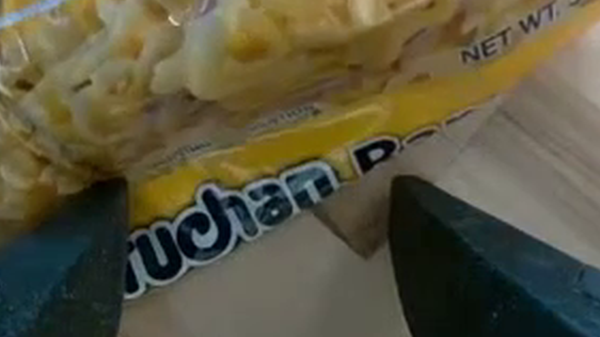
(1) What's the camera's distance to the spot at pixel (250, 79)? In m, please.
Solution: 0.078
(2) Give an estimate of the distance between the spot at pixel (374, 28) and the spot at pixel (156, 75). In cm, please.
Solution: 2.5
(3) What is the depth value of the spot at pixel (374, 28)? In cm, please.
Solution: 7.7
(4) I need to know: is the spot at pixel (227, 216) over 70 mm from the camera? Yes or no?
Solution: Yes.
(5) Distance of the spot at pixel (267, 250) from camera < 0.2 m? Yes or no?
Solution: Yes.
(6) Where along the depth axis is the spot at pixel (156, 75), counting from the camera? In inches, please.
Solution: 3.0
